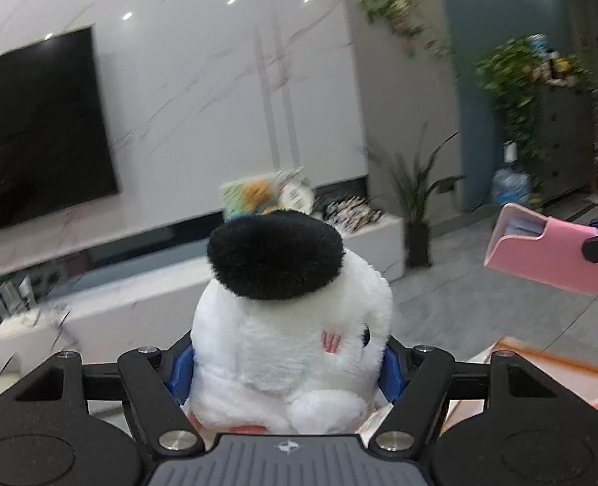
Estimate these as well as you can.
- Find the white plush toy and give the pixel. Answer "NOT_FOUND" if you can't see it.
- x=291, y=335
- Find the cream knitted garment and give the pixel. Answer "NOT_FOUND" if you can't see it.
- NOT_FOUND
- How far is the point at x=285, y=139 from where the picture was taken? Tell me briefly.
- Approximately 6 feet.
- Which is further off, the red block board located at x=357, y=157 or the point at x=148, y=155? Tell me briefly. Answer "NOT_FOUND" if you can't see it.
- NOT_FOUND
